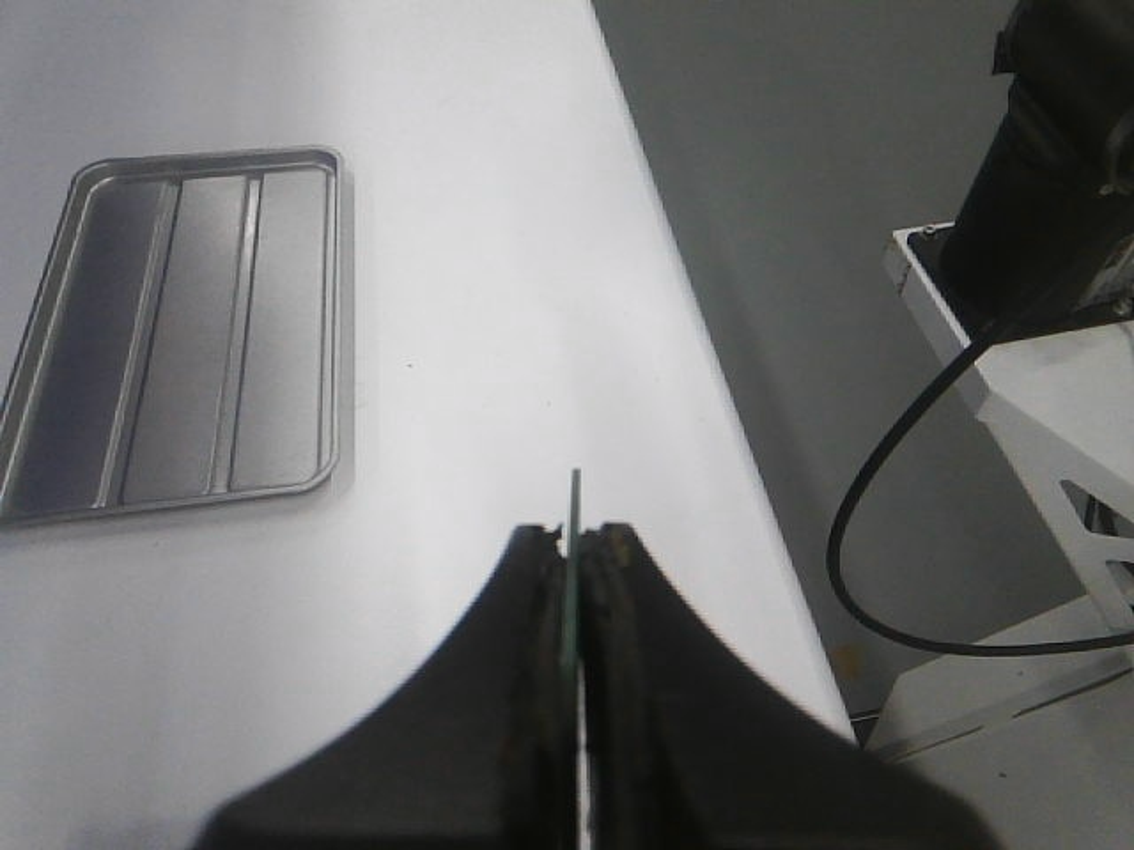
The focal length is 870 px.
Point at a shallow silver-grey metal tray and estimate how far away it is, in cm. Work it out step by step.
Pixel: (174, 381)
Edges: (25, 335), (339, 335)
Apparent size = 339 - 25 = 314 px
True size ≈ 14.4 cm
Depth = focal length · true size / apparent size = 870 · 14.4 / 314 = 39.9 cm
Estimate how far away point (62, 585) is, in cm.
34.4
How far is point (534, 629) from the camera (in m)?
0.088
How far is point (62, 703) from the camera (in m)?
0.316
